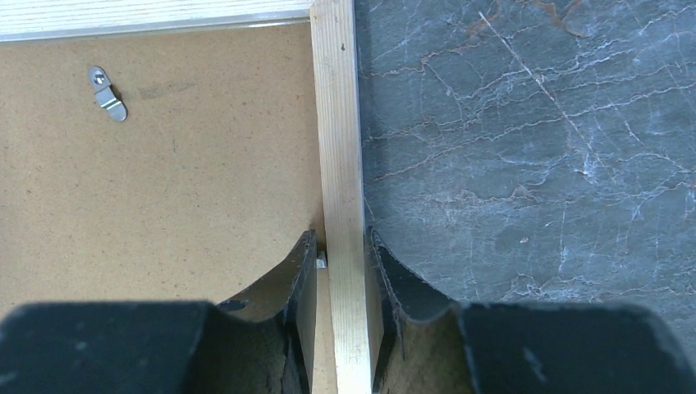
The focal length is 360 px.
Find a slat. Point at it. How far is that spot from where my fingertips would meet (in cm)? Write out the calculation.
Where the fingertips would meet: pixel (342, 238), depth ≈ 15.0 cm
Slat: pixel (341, 211), depth ≈ 14.8 cm
Forward = object depth − fingertip depth = 14.8 − 15.0 = -0.2 cm
Right of the fingertips ≈ 0.0 cm
Down from the fingertips ≈ -1.1 cm
Distance = √(forward² + right² + down²) = √((-0.2)² + 0.0² + (-1.1)²) = 1.1 cm
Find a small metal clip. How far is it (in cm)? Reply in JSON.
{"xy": [109, 103], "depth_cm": 14.4}
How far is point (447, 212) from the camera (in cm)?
15.7
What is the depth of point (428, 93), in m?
0.145
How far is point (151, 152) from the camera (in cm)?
14.8
